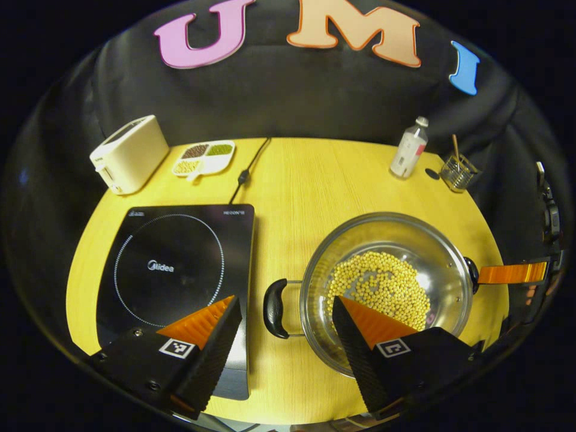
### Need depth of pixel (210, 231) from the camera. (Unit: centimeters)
26.2 centimeters

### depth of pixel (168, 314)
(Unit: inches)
7.0 inches

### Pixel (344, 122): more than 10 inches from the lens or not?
yes

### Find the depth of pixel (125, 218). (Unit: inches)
10.3 inches

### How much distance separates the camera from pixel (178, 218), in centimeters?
27.2 centimeters

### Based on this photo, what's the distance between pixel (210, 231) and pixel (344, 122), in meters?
0.483 meters

